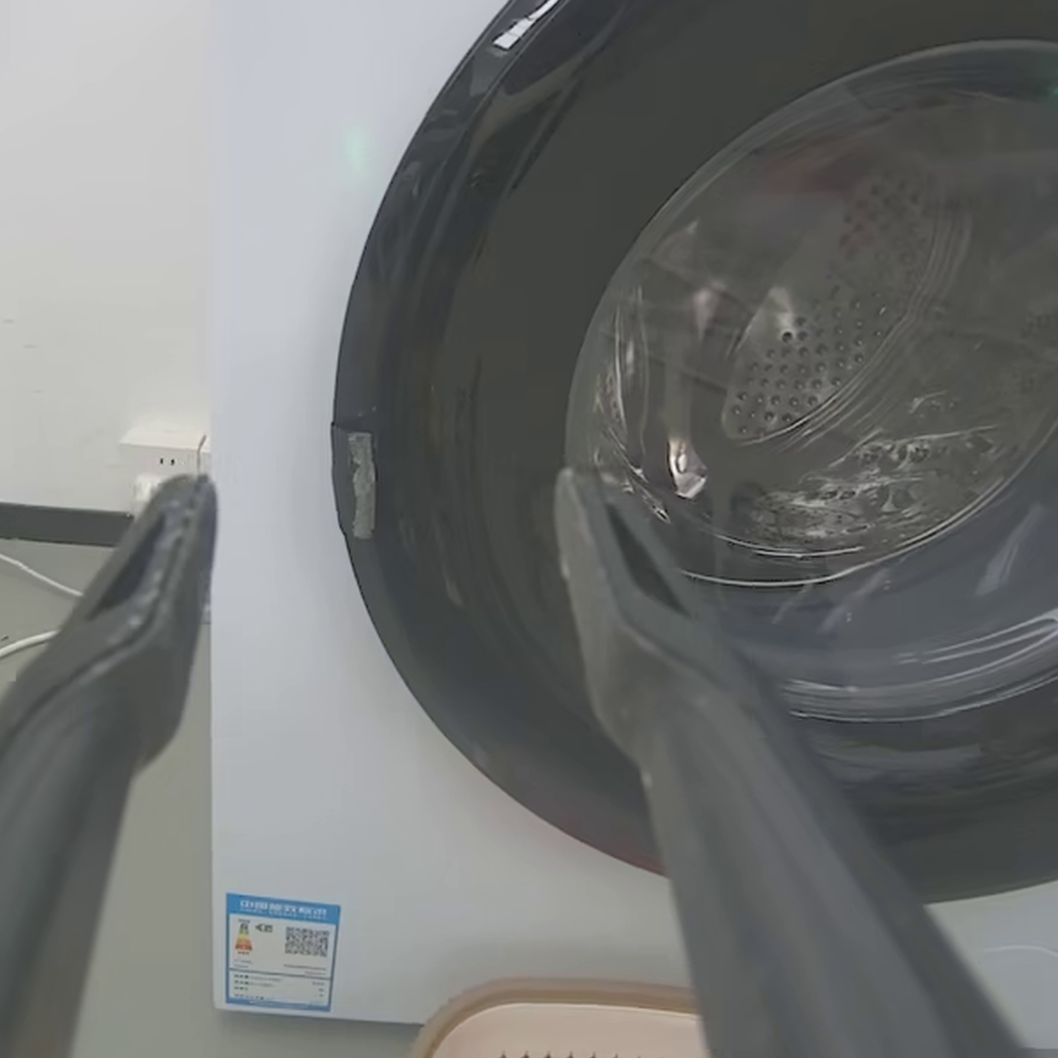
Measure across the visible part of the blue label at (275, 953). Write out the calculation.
Physical size ~ 7.2 cm
Endpoints: (223, 949), (337, 958)
Size in the image = sqrt((337 - 223)**2 + (958 - 949)**2) = 114 px
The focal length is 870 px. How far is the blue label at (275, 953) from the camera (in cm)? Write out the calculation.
Depth = focal length * physical size / size in the image = 870 * 7.2 / 114 = 54.9 cm
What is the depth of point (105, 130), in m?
0.90
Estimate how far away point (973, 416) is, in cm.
41.0
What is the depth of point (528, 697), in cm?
39.8
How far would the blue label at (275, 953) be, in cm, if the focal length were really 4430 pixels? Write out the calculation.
Depth = focal length * physical size / size in the image = 4430 * 7.2 / 114 = 279.8 cm
